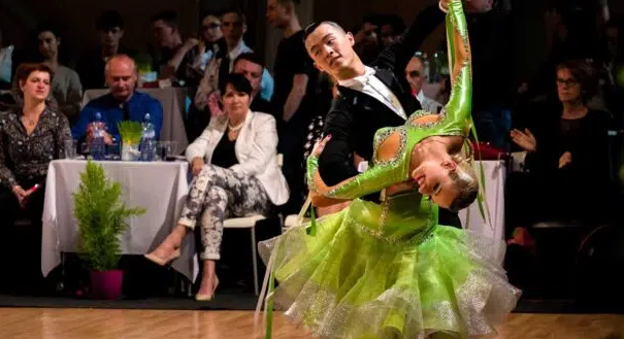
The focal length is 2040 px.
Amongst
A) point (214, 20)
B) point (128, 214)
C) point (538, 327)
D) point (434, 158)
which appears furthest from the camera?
point (214, 20)

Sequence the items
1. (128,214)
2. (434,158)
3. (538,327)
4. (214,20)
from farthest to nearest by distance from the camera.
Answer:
(214,20), (128,214), (538,327), (434,158)

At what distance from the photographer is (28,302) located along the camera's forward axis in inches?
407

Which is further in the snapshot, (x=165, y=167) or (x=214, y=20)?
(x=214, y=20)

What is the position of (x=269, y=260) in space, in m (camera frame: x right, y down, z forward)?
(-0.13, 0.29, 6.48)

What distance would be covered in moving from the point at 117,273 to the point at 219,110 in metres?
1.35

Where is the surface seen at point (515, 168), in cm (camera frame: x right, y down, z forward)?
(109, -1, 1100)

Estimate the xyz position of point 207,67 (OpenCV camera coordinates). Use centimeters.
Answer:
(-64, -63, 1261)

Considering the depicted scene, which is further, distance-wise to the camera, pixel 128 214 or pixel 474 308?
pixel 128 214

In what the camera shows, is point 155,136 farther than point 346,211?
Yes

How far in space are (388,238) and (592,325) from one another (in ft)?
9.48

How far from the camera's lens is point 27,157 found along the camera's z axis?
36.9 ft

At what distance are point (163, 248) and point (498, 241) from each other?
14.5 ft

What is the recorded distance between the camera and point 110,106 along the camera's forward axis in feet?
38.2

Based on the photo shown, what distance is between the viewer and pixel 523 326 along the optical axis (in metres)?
8.67

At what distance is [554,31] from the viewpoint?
479 inches

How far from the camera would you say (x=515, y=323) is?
8.81 metres

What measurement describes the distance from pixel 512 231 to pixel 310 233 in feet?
15.4

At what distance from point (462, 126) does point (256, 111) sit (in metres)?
5.94

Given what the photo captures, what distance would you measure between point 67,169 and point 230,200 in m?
0.89

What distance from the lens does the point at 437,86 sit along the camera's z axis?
12253mm

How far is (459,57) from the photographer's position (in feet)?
19.2

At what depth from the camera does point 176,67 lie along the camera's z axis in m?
13.6
